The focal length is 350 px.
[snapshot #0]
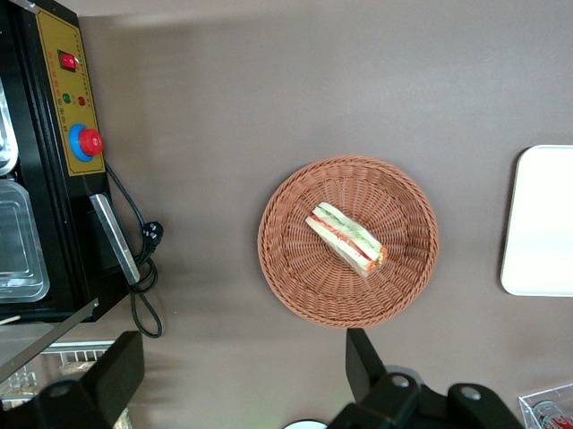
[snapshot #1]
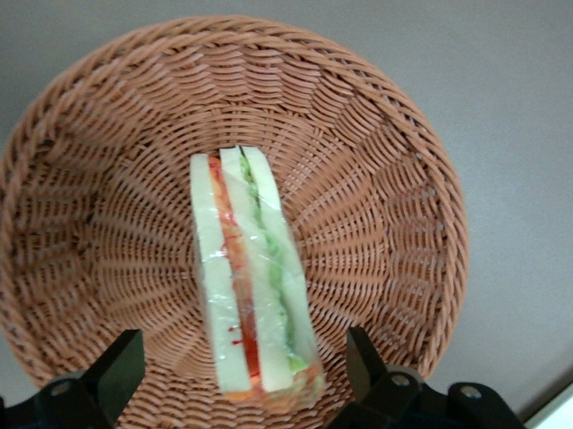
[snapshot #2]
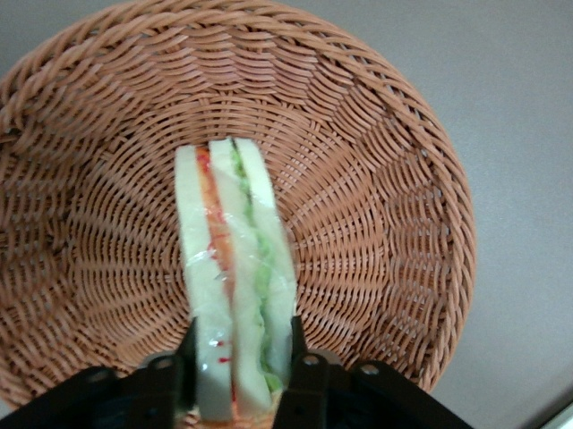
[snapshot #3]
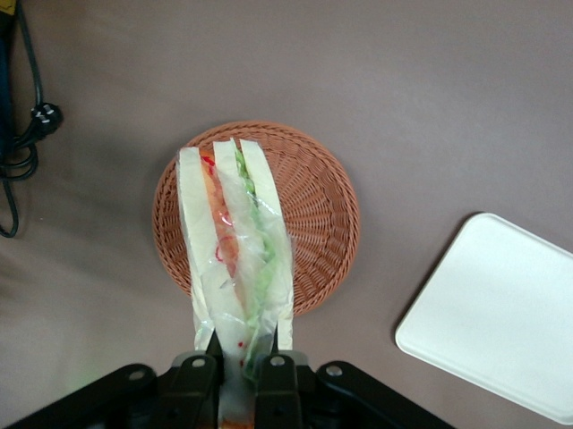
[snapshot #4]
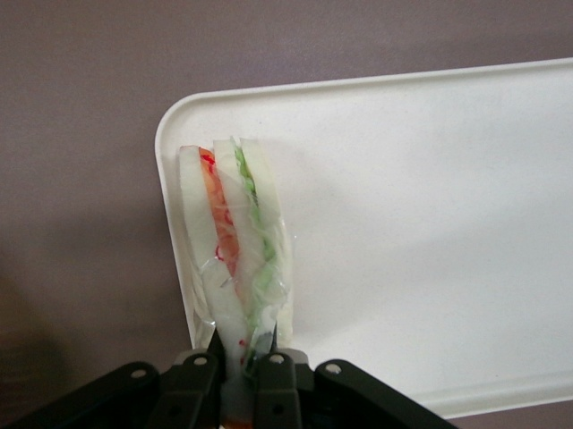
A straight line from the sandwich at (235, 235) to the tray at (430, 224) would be 16.1 cm long.
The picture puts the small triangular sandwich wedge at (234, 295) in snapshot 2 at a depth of 15.3 cm.
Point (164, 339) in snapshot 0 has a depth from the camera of 68.2 cm.
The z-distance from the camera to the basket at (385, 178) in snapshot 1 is 23.5 cm.
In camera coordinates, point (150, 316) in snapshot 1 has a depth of 25.7 cm.
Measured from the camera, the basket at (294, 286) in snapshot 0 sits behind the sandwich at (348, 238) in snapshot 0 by 9.1 cm.
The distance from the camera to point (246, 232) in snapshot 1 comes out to 17.8 cm.
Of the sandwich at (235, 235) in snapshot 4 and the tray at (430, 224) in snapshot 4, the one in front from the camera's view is the sandwich.
